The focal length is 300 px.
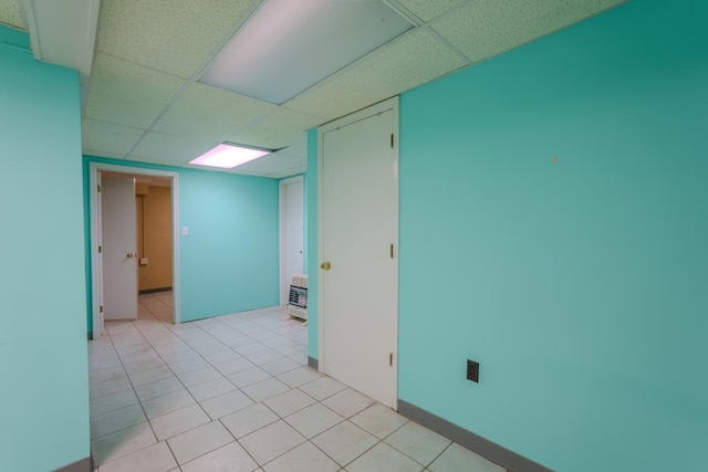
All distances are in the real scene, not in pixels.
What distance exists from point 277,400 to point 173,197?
3421 mm

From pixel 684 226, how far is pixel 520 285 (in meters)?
0.70

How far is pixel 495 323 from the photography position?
1808mm

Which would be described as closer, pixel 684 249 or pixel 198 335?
pixel 684 249

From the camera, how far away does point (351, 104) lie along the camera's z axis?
242 cm

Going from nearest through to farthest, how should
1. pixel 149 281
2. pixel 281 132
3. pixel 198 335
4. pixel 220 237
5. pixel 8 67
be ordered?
pixel 8 67, pixel 281 132, pixel 198 335, pixel 220 237, pixel 149 281

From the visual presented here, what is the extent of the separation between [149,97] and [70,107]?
2.13 feet

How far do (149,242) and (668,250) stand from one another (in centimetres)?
804

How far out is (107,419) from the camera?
88.7 inches

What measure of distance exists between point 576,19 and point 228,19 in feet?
5.43

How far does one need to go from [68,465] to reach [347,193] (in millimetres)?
2444

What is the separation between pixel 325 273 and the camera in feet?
9.61

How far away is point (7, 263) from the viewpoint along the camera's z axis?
1540mm

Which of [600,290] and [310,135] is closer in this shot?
[600,290]

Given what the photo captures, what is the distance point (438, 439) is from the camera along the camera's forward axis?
202 cm

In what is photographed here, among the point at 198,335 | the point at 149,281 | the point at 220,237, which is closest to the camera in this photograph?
the point at 198,335

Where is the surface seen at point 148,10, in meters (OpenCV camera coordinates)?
(-0.92, -1.01, 1.36)

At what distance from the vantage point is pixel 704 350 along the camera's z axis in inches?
48.4

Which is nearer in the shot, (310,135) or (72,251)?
(72,251)

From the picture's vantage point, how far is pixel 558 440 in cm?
158

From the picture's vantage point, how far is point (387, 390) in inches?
94.8

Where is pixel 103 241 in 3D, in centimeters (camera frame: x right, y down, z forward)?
(-379, 8, 459)

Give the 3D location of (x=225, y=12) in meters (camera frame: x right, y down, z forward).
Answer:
(-0.59, -1.02, 1.38)
